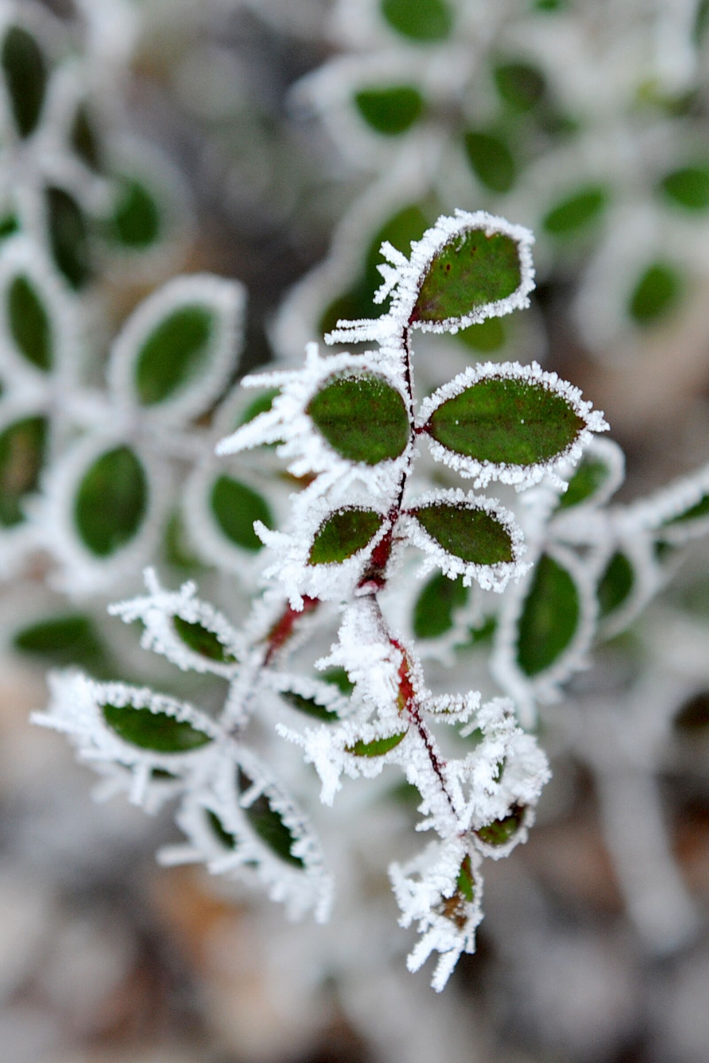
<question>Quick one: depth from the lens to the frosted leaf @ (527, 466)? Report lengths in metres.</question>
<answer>Roughly 0.20m</answer>
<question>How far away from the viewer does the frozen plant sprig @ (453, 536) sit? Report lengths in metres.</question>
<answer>Roughly 0.20m</answer>
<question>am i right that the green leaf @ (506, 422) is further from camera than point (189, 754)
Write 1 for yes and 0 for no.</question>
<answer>0</answer>
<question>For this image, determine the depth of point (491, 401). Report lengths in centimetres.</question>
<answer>Roughly 20cm</answer>
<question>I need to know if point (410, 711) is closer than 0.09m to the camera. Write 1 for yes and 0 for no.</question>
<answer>0</answer>
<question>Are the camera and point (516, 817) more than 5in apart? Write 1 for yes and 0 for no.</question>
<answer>1</answer>
